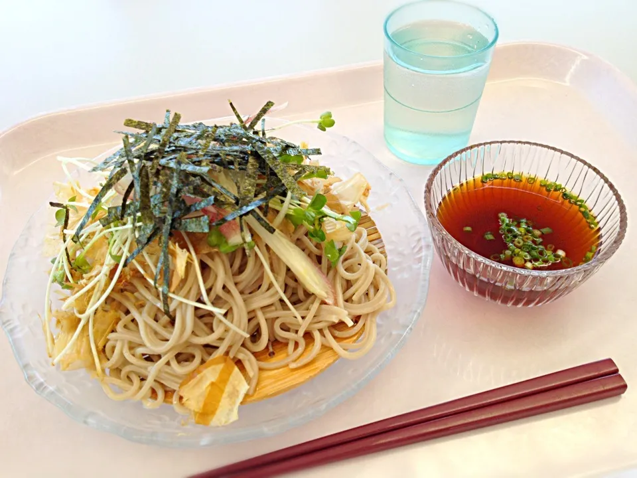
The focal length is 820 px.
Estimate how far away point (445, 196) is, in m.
0.498
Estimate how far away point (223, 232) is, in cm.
42.9
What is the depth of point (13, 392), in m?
0.449
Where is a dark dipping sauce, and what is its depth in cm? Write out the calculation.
Pixel: (518, 206)
Edge pixels: (440, 204), (598, 232)
Span in pixels = √((598 − 440)² + (232 − 204)²) = 160 px
Real span ≈ 9.6 cm
Depth = focal length × real span / span in pixels = 820 × 9.6 / 160 = 49.2 cm
